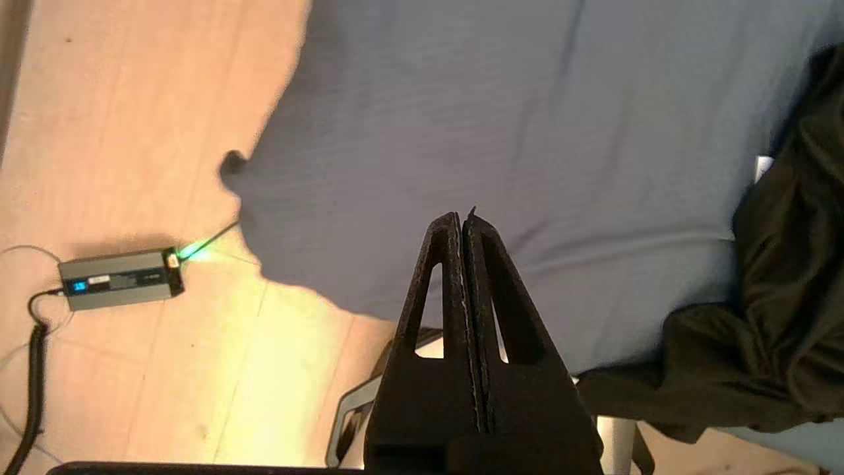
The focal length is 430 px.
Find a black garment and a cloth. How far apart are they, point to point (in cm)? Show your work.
Black garment: pixel (748, 370), depth ≈ 33.3 cm
Cloth: pixel (575, 114), depth ≈ 31.7 cm
Gap across the image ≈ 24.3 cm
Depth gap = 33.3 - 31.7 = 1.6 cm
Straight-line distance = sqrt(gap across the image^2 + depth gap^2) = sqrt(24.3^2 + 1.6^2) = 24.4 cm
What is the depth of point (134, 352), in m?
1.017
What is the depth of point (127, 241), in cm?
97.4
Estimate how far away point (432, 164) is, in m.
0.317
